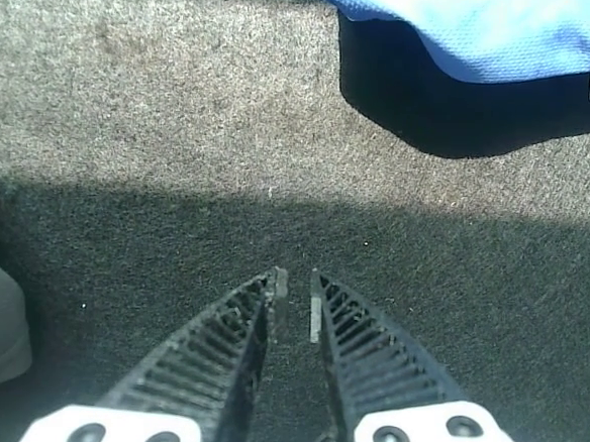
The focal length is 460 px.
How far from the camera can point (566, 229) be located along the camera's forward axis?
0.646 feet

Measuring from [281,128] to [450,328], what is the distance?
0.109 metres

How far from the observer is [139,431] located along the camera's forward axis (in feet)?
0.246

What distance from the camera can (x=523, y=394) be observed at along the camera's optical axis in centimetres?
19.7

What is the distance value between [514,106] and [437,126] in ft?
0.114

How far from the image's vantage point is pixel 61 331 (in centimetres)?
18.2

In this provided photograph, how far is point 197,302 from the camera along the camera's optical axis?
18.5 centimetres

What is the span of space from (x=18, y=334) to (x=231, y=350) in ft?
0.394

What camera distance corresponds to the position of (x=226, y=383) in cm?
9.0

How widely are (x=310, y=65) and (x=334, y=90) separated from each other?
1.4 cm

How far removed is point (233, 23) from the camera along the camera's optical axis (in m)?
0.184

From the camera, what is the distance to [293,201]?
188 mm

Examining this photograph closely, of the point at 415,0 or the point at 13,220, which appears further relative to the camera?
the point at 13,220

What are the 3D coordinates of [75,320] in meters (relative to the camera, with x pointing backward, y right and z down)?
(-0.182, -0.086, 0.039)

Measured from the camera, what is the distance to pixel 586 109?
196mm

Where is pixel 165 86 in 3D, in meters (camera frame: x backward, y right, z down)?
(-0.183, -0.052, -0.054)

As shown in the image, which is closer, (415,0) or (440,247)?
(415,0)

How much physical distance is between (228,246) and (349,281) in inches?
2.03

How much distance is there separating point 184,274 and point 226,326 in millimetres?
81

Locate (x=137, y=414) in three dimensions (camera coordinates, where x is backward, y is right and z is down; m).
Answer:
(-0.079, -0.026, 0.033)
